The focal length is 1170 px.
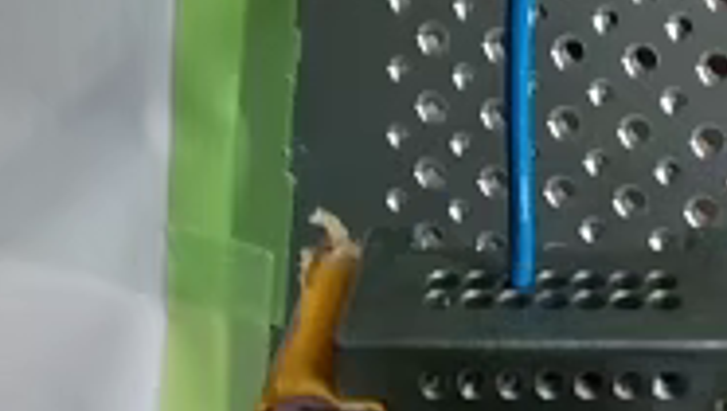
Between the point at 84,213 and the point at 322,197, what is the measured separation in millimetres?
92

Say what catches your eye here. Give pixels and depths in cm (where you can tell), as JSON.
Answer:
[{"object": "blue cable", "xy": [529, 29]}, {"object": "black connector", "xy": [553, 322], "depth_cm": 11.2}]

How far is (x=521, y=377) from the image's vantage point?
111 mm

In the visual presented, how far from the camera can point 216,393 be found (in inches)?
15.81

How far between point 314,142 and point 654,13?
4.39 inches

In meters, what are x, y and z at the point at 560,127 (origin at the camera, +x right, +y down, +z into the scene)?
(0.055, -0.022, 0.323)

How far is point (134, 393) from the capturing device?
16.46 inches

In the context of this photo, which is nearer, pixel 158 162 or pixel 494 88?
pixel 494 88

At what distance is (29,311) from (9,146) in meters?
0.058

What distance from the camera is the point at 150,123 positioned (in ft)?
1.256

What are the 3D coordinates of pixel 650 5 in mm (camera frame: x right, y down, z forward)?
(74, -52, 298)

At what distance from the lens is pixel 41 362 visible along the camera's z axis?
1.431 feet

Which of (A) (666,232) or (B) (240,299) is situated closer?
(A) (666,232)

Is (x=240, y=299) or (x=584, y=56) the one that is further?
(x=240, y=299)

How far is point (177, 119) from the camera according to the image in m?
0.376

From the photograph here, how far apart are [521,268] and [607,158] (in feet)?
0.667

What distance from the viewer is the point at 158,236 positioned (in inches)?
15.53

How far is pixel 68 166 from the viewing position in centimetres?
40.6
